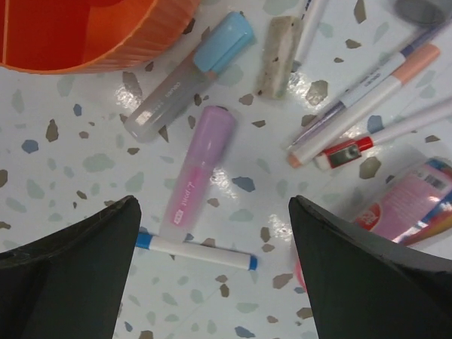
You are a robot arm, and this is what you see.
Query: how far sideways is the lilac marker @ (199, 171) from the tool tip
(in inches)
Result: 0.5 in to the left
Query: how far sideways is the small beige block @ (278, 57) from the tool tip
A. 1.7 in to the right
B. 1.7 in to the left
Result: A
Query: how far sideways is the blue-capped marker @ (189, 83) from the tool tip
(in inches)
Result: 0.7 in to the left
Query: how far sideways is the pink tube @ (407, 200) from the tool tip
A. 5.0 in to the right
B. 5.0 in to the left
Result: A
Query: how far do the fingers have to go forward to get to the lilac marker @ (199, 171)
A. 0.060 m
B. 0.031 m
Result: A
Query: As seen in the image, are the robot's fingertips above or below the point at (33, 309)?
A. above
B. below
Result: A
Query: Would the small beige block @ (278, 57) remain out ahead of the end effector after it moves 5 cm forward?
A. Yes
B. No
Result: A
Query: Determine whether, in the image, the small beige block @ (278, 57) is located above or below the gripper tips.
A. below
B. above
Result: B
